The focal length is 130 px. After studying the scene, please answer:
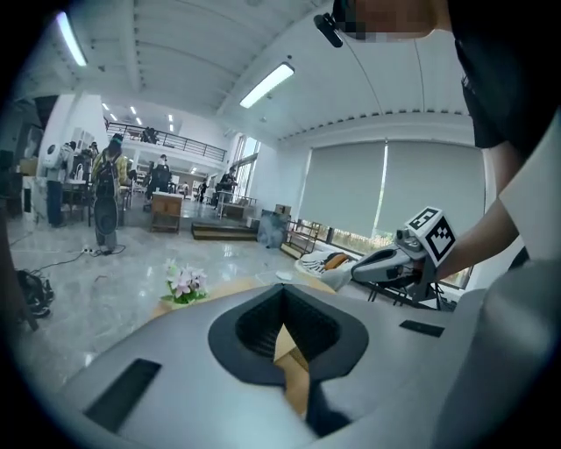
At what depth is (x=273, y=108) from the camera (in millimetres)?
2264

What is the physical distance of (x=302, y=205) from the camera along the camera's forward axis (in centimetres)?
328.4

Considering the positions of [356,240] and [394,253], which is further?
[356,240]

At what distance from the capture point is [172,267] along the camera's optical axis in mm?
436

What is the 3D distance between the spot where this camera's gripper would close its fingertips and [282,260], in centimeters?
243.9

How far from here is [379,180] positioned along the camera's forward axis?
6.608 feet

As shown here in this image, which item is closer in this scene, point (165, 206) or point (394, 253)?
point (394, 253)

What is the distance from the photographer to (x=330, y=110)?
2008 millimetres

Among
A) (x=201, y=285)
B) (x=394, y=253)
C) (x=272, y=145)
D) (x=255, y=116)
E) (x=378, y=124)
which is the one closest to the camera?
(x=394, y=253)

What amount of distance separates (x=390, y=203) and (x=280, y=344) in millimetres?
2488

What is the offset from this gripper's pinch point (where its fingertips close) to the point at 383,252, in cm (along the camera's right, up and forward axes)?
(19.2, -0.6, 11.0)

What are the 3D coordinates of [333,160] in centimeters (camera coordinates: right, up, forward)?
(115.2, 136.2, 269.4)

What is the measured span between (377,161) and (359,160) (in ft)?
1.150

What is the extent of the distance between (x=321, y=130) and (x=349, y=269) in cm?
290.5

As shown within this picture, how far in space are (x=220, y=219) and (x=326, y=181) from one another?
2.944 meters

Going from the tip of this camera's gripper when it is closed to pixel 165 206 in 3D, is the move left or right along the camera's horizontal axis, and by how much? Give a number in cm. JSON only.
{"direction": "left", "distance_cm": 227.4}

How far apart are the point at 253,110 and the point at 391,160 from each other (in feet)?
9.707

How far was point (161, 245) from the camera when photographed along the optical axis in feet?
5.615

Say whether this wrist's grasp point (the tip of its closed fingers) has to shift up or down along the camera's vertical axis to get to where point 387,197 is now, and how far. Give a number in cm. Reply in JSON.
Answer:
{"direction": "up", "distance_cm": 47.0}

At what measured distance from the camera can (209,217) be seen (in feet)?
11.010

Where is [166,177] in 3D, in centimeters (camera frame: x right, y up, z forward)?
(-293.4, 112.8, 264.0)

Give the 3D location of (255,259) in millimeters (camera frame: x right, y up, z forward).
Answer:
(-459, -651, 2245)

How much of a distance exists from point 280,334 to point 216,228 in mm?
2910

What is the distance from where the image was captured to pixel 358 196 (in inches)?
90.08

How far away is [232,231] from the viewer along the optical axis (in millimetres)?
3150

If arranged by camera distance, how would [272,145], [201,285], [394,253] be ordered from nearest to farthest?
[394,253] → [201,285] → [272,145]
